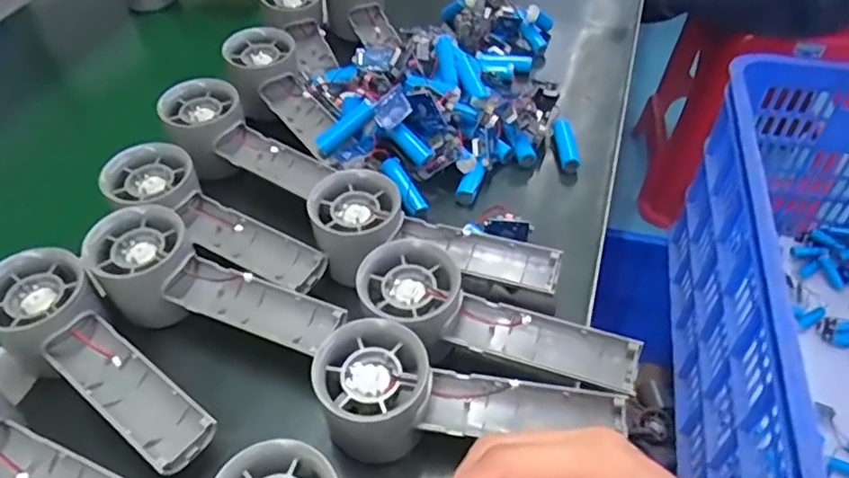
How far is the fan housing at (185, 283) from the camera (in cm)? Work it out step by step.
Endpoints: (92, 228), (314, 355)
True size ≈ 15.4 cm
Size in pixels = √((314 - 92)² + (355 - 228)²) = 256 px
Focal length ≈ 620 px
Distance = focal length · true size / size in pixels = 620 · 15.4 / 256 = 37.3 cm
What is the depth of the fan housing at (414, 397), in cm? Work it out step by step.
Endpoints: (330, 437), (624, 397)
True size ≈ 15.8 cm
Size in pixels = √((624 - 330)² + (437 - 397)²) = 297 px
Distance = focal length · true size / size in pixels = 620 · 15.8 / 297 = 33.0 cm
